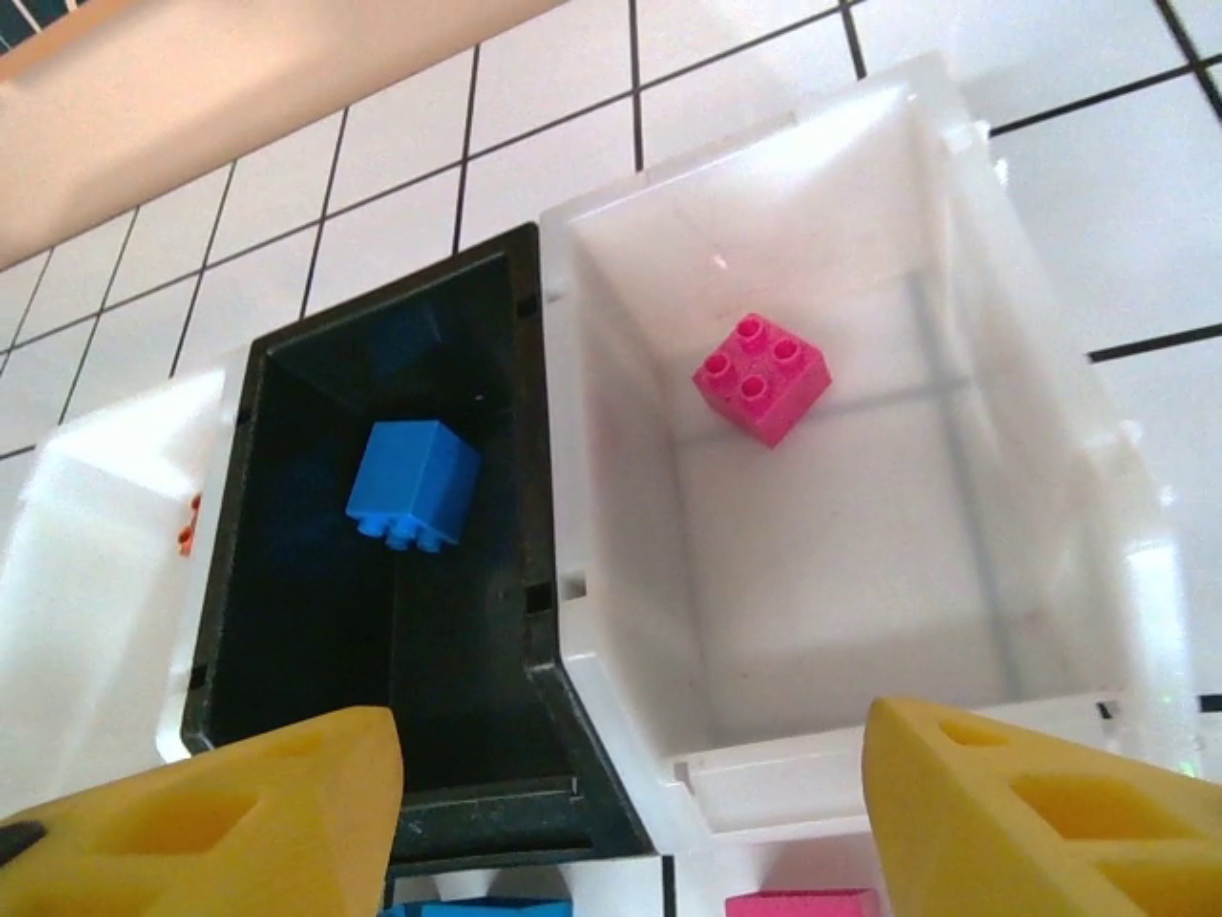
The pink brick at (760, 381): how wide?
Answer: 0.04 m.
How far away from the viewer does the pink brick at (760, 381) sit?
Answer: 0.24 m.
